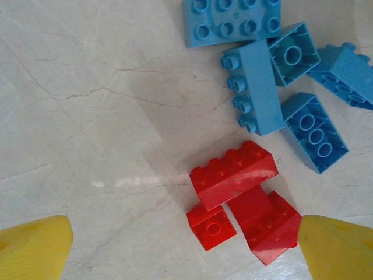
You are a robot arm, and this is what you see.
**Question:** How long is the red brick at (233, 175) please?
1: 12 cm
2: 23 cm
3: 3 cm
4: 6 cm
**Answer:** 4

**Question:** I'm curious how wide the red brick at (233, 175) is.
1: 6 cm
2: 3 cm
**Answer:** 2

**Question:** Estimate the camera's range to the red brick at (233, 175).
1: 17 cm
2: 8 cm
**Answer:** 1

